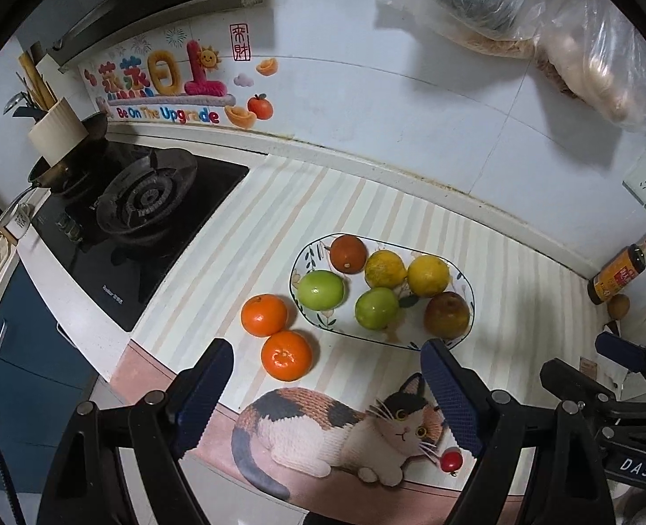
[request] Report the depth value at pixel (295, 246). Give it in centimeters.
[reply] About 44.3 centimeters
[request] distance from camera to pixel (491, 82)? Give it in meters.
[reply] About 0.273 meters
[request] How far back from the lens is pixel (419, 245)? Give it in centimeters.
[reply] About 45.1 centimeters
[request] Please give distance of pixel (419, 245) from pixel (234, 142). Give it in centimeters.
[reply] About 47.0 centimeters
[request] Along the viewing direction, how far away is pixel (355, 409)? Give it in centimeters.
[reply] About 31.6 centimeters
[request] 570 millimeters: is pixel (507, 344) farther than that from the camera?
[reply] Nope
